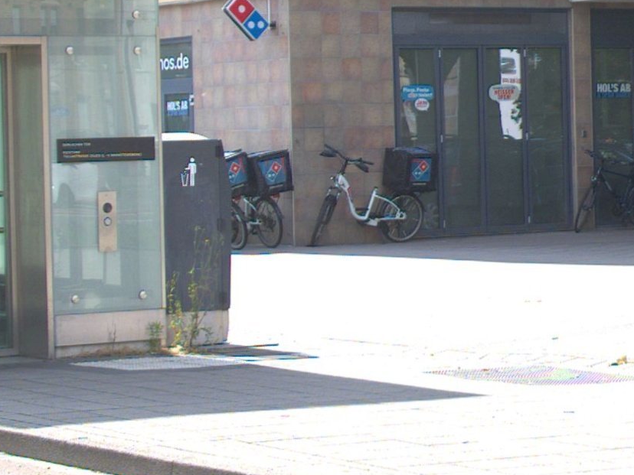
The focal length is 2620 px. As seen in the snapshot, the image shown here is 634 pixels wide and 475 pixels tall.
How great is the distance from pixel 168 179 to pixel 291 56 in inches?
628

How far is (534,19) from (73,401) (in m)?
21.1

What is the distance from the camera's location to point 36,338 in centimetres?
1813

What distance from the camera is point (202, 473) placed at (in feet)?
38.8

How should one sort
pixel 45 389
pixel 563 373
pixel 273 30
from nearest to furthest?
pixel 45 389
pixel 563 373
pixel 273 30

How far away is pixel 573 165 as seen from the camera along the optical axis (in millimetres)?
35947

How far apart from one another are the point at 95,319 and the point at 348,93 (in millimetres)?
16237

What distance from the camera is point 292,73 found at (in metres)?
34.1

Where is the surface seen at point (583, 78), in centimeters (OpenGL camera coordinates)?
(366, 217, -3595)

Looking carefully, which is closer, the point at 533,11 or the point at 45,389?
the point at 45,389

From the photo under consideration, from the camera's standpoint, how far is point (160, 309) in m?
18.2

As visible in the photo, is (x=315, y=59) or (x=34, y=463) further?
(x=315, y=59)

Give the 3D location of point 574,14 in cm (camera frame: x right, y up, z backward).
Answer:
(352, 304, -3574)

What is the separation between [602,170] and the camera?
3597 cm

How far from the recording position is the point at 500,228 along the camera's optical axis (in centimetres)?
3517

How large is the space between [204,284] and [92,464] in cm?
616

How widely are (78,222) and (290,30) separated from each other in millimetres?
16287

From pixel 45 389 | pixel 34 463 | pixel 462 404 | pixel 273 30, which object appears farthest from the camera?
pixel 273 30

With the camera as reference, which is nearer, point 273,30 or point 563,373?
point 563,373

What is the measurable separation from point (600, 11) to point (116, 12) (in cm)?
1877

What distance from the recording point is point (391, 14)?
34171mm

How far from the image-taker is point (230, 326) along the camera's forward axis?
18.8m

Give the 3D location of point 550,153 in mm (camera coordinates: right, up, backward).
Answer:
(3189, 1136, -35744)
